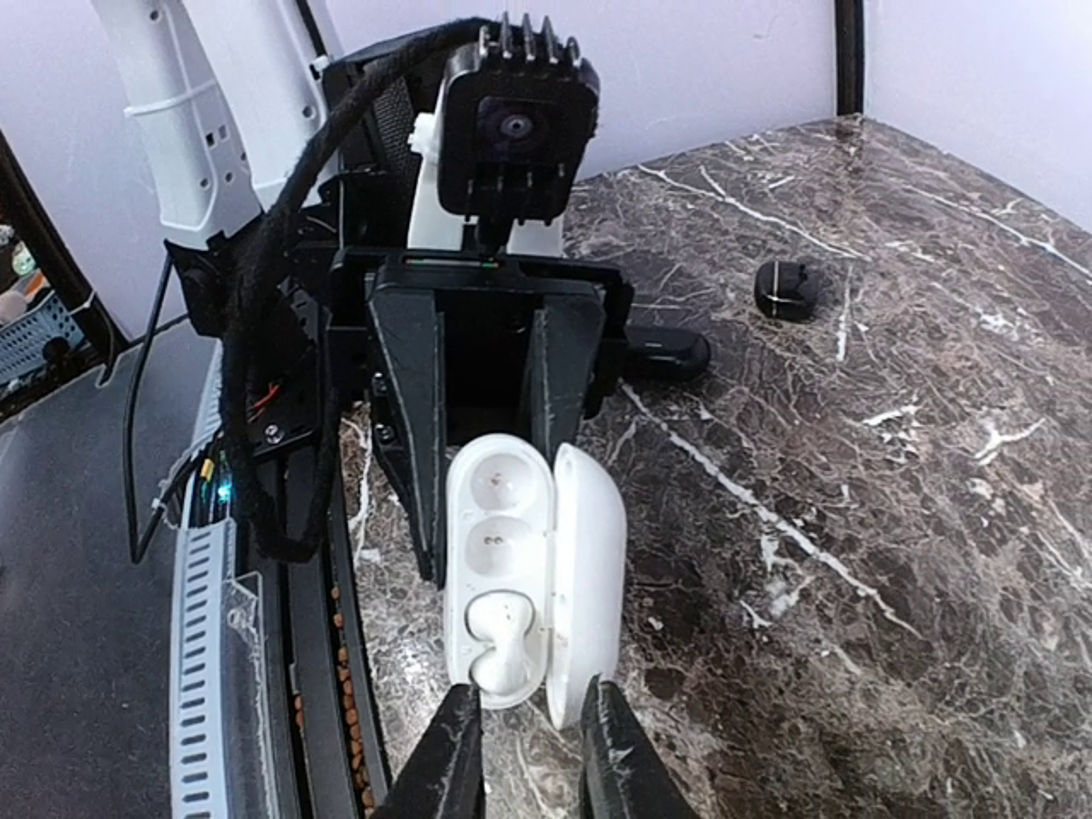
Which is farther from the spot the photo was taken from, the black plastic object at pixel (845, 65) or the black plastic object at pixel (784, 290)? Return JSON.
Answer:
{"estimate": "black plastic object at pixel (845, 65)"}
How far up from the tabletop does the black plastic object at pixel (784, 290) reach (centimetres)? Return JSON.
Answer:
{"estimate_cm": 2.3}
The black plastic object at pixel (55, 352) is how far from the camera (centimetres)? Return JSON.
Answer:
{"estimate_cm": 59.2}
